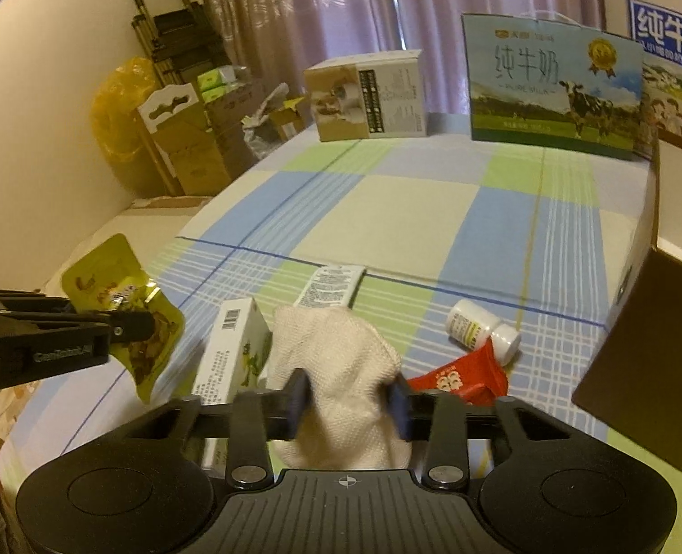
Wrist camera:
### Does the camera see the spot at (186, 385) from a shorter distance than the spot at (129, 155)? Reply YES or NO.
YES.

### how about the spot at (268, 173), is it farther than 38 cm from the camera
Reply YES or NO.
YES.

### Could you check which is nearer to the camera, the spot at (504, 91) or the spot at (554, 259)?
The closer one is the spot at (554, 259).

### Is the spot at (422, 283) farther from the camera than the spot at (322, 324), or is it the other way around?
The spot at (422, 283) lies farther out.

